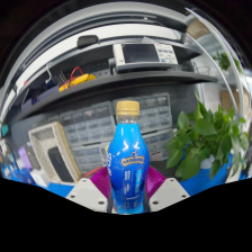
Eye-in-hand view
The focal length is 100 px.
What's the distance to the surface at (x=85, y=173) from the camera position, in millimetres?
around 490 mm
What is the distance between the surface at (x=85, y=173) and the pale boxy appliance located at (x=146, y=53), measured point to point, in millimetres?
around 645 mm
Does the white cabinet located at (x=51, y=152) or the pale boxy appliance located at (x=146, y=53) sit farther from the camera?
the white cabinet
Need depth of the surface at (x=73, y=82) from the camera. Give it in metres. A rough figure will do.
around 0.32 m
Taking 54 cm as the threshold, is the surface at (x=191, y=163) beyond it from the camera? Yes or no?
no
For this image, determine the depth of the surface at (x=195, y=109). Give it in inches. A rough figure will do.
around 13 in
